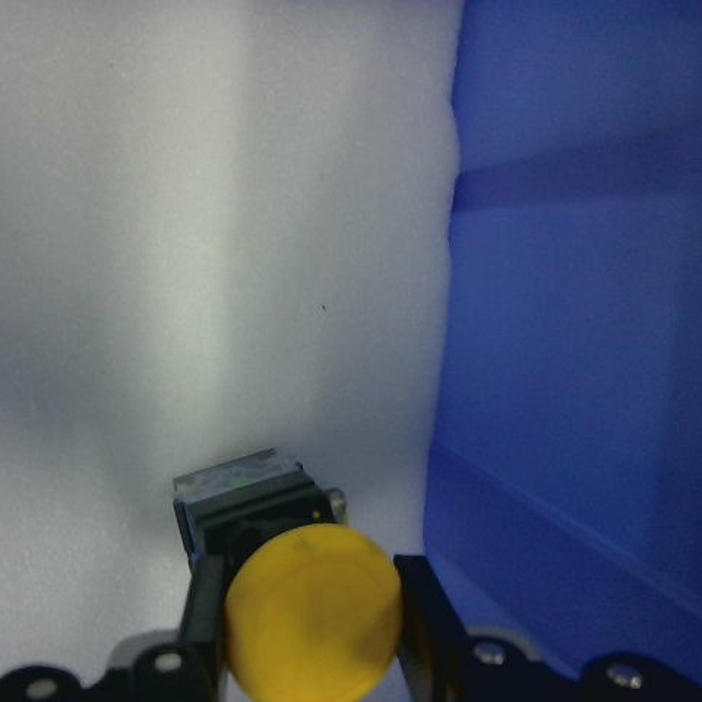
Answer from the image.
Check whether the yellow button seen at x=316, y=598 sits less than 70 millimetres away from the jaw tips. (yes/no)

Yes

